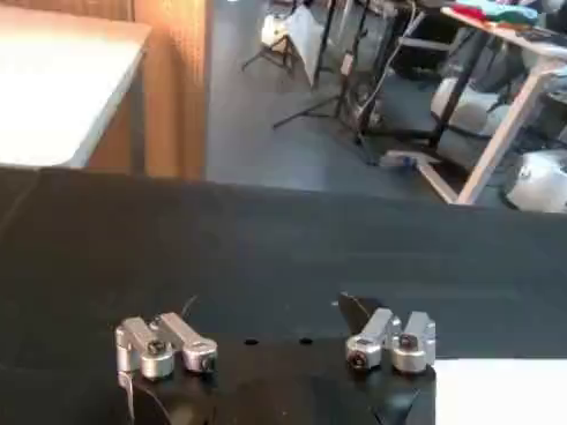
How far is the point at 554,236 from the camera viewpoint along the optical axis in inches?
17.40

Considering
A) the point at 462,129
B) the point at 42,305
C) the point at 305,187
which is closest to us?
the point at 42,305

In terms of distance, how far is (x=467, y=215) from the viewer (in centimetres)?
44.4

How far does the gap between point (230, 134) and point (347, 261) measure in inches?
75.80

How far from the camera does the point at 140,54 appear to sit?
2.311 ft

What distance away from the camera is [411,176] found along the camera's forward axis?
2.131 meters

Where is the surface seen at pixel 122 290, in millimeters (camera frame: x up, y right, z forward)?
(-59, -121, 277)

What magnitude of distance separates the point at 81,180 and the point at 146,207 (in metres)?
0.076

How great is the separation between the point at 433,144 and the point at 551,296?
223.5 cm

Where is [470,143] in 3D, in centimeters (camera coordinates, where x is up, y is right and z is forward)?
(45.0, 121.9, 259.5)

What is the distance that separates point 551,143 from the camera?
2.953 m

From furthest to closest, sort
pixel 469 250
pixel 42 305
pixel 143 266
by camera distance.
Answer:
pixel 469 250
pixel 143 266
pixel 42 305

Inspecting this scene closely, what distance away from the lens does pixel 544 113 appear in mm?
2967

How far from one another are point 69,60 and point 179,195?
0.408m

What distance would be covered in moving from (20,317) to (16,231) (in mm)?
88

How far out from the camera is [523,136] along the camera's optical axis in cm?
293.9

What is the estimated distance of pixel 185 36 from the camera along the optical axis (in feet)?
2.477

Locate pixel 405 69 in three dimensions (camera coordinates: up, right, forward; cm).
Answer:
(137.0, 116.8, 375.7)

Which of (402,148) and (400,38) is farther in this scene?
(402,148)

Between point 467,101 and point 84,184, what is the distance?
276.3cm

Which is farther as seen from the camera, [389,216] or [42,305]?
[389,216]

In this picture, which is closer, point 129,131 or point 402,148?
point 129,131

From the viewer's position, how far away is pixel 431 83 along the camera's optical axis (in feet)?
11.773
